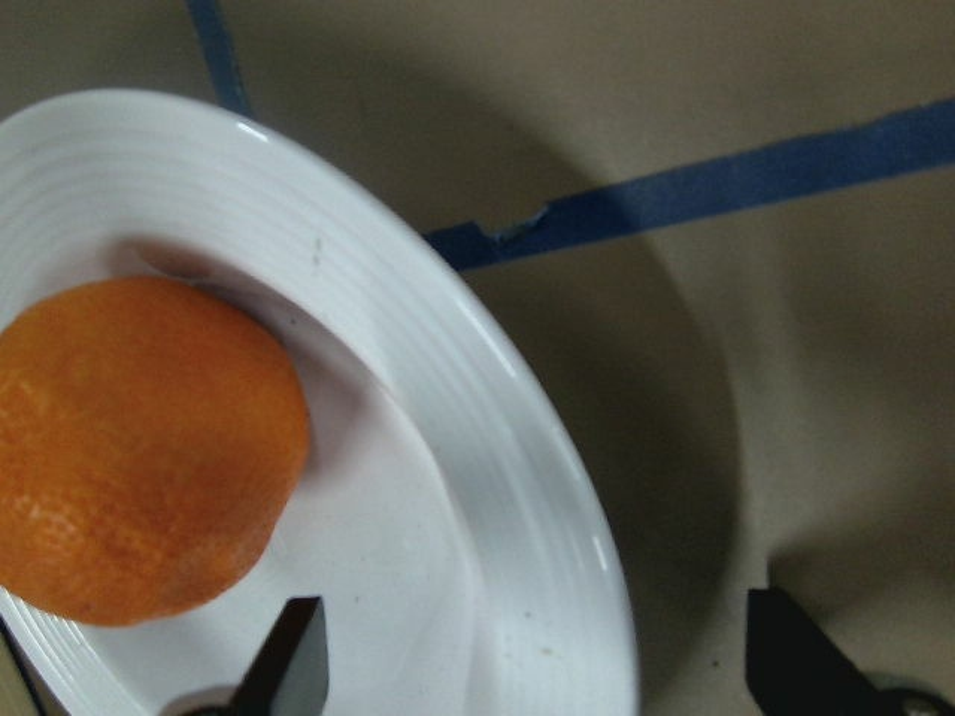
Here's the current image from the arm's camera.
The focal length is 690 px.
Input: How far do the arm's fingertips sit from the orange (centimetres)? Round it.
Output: The fingertips are 9 centimeters from the orange.
